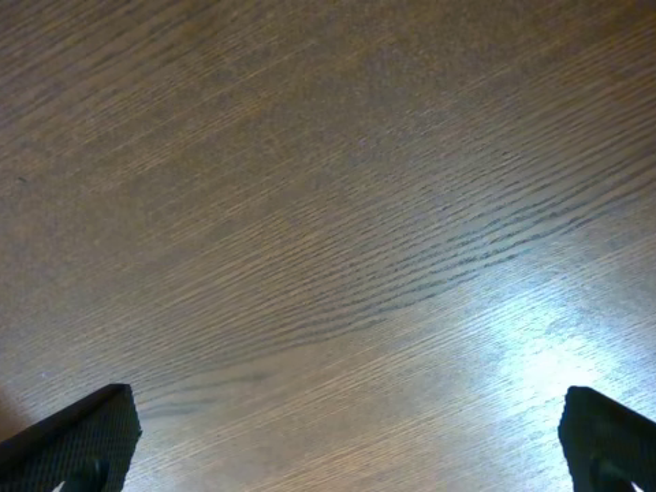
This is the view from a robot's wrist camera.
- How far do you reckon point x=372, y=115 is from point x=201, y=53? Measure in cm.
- Straight-line distance, point x=372, y=115 to point x=201, y=53: 8.6 cm.
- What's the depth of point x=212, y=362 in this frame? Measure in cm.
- Point x=212, y=362 has a depth from the camera of 26.4 cm.
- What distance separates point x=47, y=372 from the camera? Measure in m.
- Looking through the camera, point x=47, y=372 is about 0.266 m away.
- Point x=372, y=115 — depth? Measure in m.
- In this image, the depth of point x=372, y=115 is roughly 0.219 m.
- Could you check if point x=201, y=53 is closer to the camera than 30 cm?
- Yes
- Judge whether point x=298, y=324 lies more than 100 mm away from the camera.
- Yes
